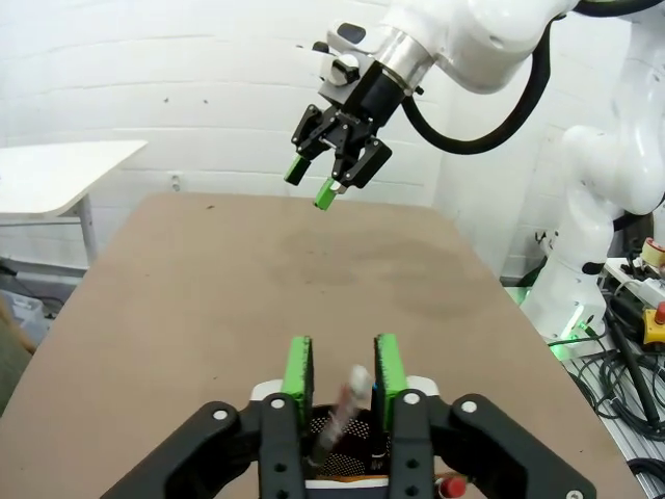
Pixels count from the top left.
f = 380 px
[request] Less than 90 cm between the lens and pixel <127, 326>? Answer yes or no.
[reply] yes
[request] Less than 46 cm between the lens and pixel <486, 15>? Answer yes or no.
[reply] yes
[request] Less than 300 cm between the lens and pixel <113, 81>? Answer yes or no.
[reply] yes
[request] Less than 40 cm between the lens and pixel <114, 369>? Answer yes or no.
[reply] yes
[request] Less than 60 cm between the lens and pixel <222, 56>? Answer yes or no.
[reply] no
